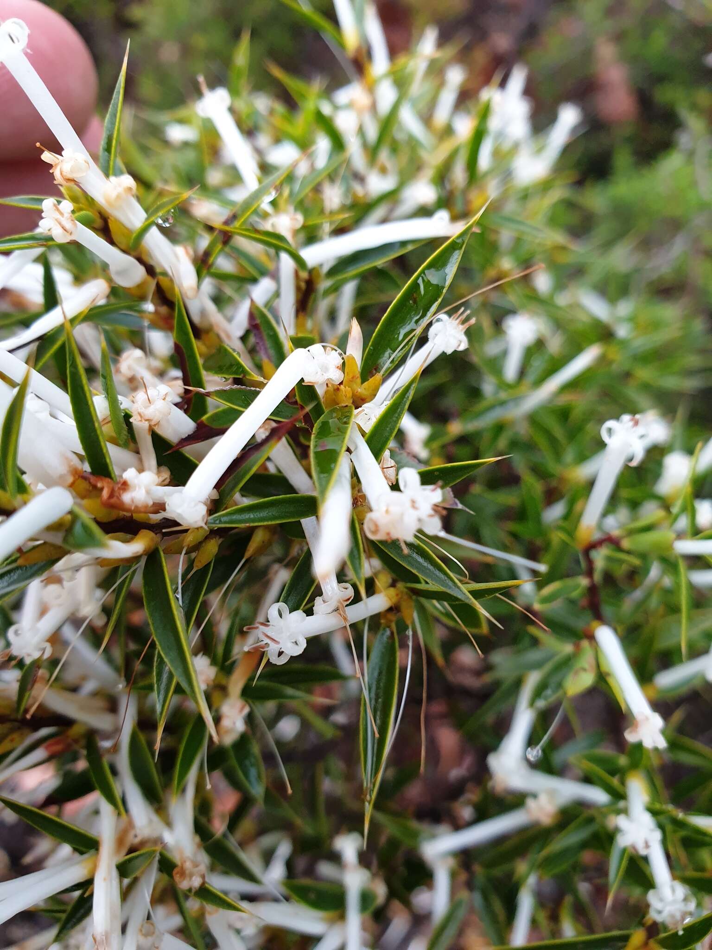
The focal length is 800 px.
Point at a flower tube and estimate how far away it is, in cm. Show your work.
Location: (248, 426)
Edges: (170, 517), (322, 348)
Size in pixels = √((322 - 170)² + (517 - 348)²) = 227 px
Actual size ≈ 1.8 cm
Depth = focal length · actual size / size in pixels = 800 · 1.8 / 227 = 6.3 cm
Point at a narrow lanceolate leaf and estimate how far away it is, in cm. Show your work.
Location: (379, 714)
Edges: (367, 825), (386, 628)
Size in pixels = √((386 - 367)² + (825 - 628)²) = 198 px
Actual size ≈ 1.8 cm
Depth = focal length · actual size / size in pixels = 800 · 1.8 / 198 = 7.3 cm
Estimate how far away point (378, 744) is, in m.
0.07
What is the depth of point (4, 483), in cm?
6.0
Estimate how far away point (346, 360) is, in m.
0.07
